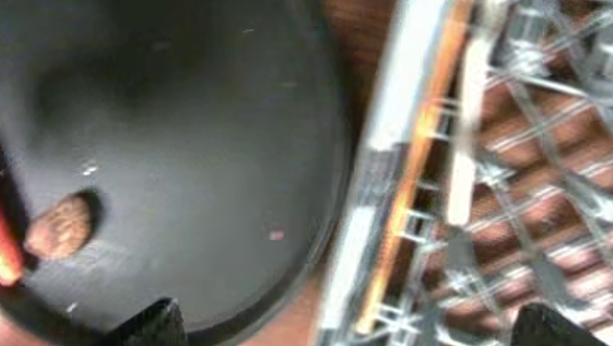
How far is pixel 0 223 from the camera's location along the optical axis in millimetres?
400

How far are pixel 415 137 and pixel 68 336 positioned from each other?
31.8 centimetres

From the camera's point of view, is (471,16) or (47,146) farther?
(47,146)

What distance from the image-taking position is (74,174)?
1.266ft

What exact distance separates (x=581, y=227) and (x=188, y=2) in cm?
30.1

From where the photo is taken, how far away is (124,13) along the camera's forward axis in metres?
0.351

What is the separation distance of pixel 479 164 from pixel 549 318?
0.724ft

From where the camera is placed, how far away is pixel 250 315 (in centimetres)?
35.2

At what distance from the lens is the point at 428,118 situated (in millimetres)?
287

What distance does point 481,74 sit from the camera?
0.268 metres

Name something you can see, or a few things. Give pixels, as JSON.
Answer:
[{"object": "chopstick", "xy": [397, 205]}]

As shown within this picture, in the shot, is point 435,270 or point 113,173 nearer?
point 435,270

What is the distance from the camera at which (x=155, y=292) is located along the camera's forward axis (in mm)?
383

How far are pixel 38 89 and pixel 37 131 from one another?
33 mm

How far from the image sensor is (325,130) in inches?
12.60

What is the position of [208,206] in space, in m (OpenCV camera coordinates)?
(-0.071, 0.024, 0.357)

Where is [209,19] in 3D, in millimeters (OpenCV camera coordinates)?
(-66, -106, 333)

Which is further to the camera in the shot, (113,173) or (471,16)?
(113,173)
